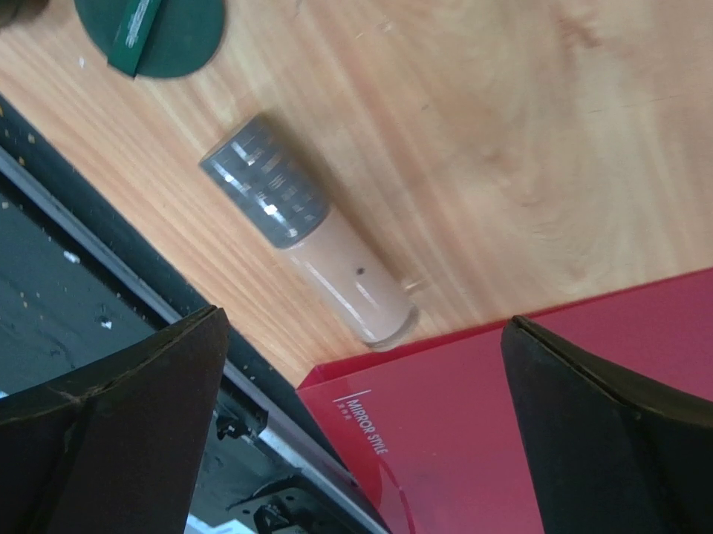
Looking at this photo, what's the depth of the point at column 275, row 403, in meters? 0.307 meters
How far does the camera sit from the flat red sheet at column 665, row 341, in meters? 0.251 meters
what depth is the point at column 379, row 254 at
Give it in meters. 0.229 meters
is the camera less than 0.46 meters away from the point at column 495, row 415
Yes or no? yes
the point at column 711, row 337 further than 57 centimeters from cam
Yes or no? no
